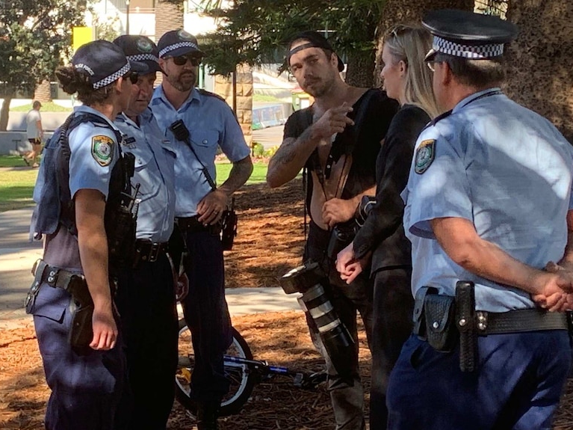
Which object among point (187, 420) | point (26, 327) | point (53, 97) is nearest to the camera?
point (187, 420)

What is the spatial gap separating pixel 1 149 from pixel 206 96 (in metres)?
30.6

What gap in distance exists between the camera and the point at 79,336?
3.90m

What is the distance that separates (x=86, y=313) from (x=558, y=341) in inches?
69.7

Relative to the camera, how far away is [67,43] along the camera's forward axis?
1857 inches

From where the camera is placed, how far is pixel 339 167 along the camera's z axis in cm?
482

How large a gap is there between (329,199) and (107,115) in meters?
1.17

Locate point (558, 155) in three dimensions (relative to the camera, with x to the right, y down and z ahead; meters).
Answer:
(0.76, -0.16, 3.01)

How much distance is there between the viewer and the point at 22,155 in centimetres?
3011

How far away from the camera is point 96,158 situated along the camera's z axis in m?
3.89

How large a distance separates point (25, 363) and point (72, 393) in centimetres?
322

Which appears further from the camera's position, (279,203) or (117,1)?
(117,1)

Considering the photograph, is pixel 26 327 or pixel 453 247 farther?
pixel 26 327

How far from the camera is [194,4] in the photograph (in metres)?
12.9

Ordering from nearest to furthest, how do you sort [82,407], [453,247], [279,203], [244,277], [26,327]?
[453,247], [82,407], [26,327], [244,277], [279,203]

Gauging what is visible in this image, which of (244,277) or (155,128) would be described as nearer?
(155,128)

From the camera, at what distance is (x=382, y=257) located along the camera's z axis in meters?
4.31

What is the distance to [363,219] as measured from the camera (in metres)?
4.53

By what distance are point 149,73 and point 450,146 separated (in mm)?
2496

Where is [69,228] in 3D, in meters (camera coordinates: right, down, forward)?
(-0.81, 0.05, 4.00)

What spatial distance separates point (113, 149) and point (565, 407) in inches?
105

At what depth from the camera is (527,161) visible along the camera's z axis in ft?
9.67

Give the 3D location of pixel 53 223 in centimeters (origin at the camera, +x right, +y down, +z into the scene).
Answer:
(-86, 3, 398)
